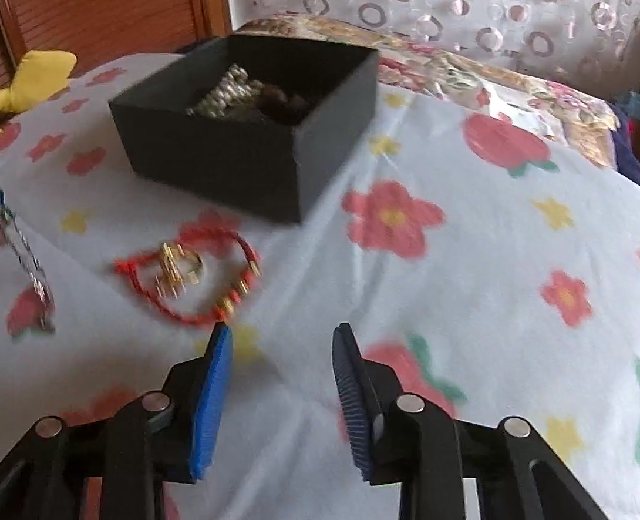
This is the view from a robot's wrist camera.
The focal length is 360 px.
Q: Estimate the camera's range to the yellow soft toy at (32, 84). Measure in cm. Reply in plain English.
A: Looking through the camera, the yellow soft toy at (32, 84) is about 45.0 cm away.
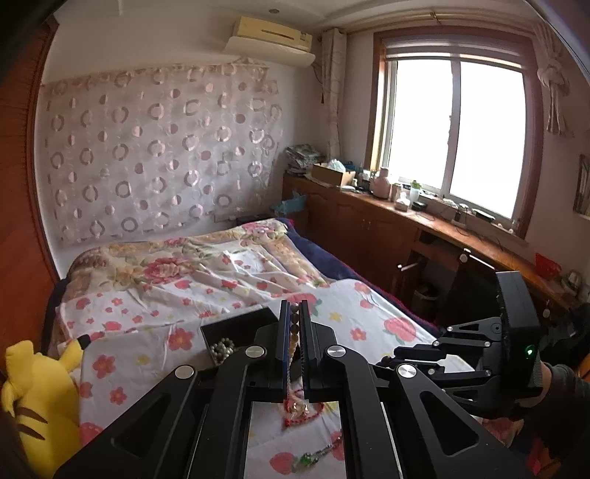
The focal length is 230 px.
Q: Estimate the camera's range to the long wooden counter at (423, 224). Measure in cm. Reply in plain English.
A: Looking through the camera, the long wooden counter at (423, 224) is about 121.1 cm away.
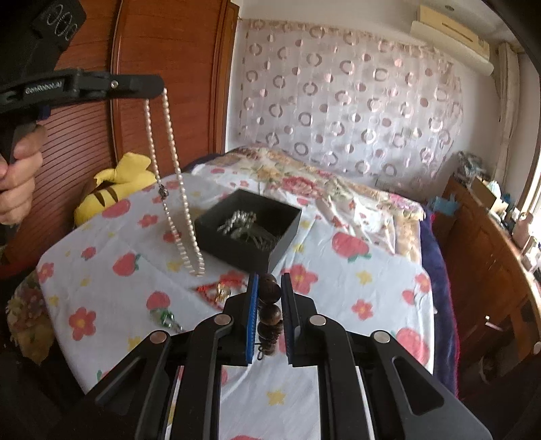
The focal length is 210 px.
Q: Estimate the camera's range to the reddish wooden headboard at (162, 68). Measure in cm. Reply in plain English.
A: Looking through the camera, the reddish wooden headboard at (162, 68) is about 67.9 cm away.
